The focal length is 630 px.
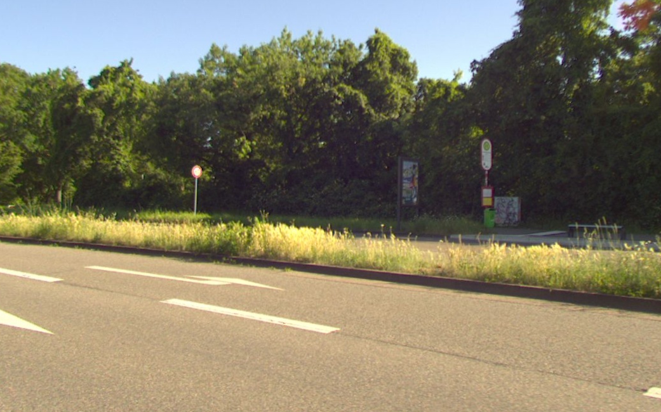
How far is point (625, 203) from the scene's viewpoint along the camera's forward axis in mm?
26074

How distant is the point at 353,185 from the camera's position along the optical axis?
37821 millimetres

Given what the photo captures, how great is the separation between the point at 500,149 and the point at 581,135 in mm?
3699

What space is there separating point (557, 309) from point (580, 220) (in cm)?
2051

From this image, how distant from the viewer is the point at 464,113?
3113cm

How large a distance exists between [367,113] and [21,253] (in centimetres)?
2215

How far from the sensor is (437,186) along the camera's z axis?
31.2m

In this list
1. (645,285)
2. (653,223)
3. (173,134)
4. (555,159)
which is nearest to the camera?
(645,285)

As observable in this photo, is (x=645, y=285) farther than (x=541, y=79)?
No

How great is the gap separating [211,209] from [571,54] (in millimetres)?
24640

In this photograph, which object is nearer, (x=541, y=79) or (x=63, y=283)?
(x=63, y=283)

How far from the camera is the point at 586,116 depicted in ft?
93.4

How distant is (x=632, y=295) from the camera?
834 cm

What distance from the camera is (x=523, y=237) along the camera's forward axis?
2845 centimetres

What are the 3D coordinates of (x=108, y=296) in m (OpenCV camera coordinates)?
(-3.72, 1.46, 10.66)

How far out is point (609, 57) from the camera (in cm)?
2813

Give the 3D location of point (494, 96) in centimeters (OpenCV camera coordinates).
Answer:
(767, -499, 2933)

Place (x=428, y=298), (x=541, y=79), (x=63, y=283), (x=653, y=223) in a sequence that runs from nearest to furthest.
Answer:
(x=428, y=298)
(x=63, y=283)
(x=653, y=223)
(x=541, y=79)

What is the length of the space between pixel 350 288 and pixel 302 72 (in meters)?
31.7

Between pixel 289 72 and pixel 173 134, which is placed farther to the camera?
pixel 173 134

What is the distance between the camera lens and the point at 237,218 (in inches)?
1624

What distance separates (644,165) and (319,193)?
1772 cm

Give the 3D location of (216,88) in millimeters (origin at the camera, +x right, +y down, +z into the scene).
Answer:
(-6928, -6952, 38235)
